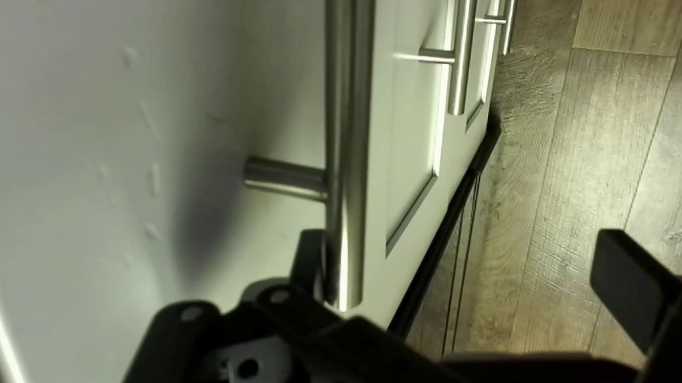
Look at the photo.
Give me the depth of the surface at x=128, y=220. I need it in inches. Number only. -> 4.5
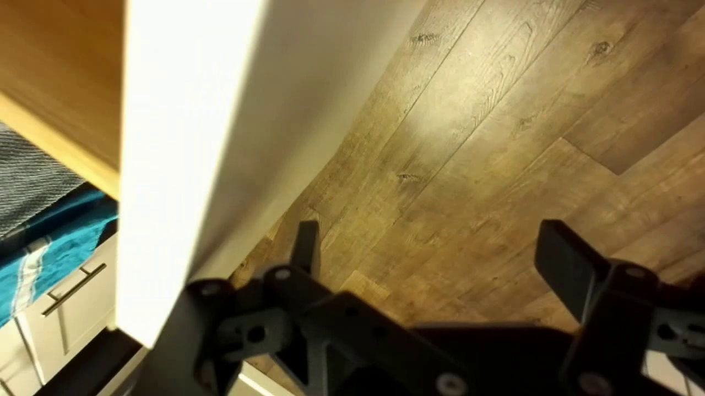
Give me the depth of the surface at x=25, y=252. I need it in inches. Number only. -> 21.5
